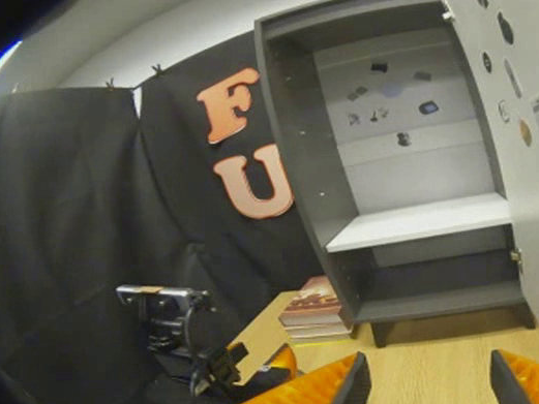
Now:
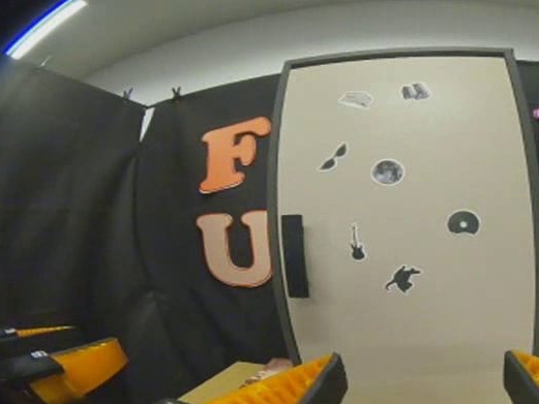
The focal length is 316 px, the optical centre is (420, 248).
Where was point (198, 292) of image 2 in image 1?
[231, 234]
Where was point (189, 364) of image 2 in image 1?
[237, 305]
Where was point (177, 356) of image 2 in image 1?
[223, 307]
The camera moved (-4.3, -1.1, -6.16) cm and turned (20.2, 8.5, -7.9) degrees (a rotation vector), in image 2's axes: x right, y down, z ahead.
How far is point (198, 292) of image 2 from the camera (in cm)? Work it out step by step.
In image 1: (231, 234)
Lens distortion: too large to triangulate
Estimated depth ≈ 101.7 cm
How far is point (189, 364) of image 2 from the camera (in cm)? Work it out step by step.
In image 1: (237, 305)
Lens distortion: too large to triangulate
Estimated depth ≈ 102.1 cm
